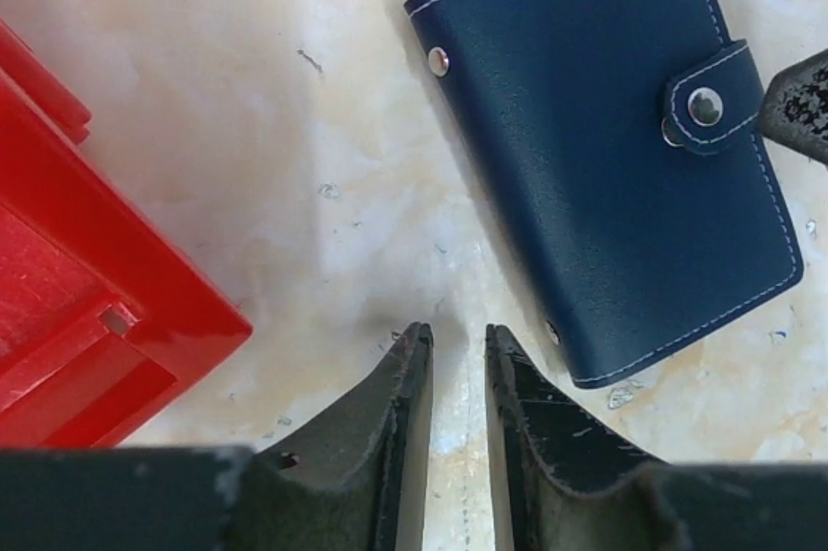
[request] lateral delta fingertips to the red plastic bin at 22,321
A. left: 4 inches
B. right: 4 inches
[reply] A
[request] Do I correct left or right to get aligned with the card holder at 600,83?
A. right
B. left
[reply] A
[request] Is the closest approach of the TCP's axis to the small shiny metal snap at 704,97 within 1.2 inches?
A. No
B. Yes
[reply] A
[request] How far away does the red plastic bin sit from the point where this was shot?
A. 5 inches
B. 11 inches
C. 55 inches
D. 25 inches
[reply] A
[request] How far in front of the tool tip does the card holder sit along the tool axis, ignoring sideways offset? A rough figure will do.
[reply] 2 inches.
